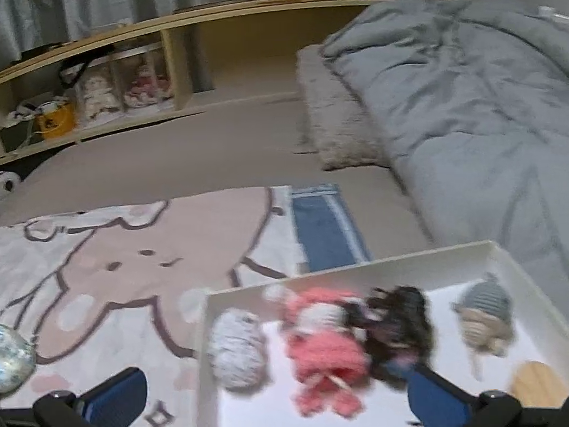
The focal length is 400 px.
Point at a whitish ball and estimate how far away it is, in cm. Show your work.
Location: (236, 350)
Edges: (206, 350), (266, 350)
Span in the image = 266 - 206 = 60 px
True span ≈ 5.4 cm
Depth = focal length × true span / span in the image = 400 × 5.4 / 60 = 36.0 cm
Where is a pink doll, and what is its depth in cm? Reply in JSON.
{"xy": [327, 350], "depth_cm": 32.4}
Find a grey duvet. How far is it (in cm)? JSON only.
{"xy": [544, 138], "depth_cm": 42.7}
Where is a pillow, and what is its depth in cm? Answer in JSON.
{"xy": [336, 121], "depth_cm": 75.9}
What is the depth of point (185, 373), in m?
0.381
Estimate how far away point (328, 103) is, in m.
0.777
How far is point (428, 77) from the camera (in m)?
0.611
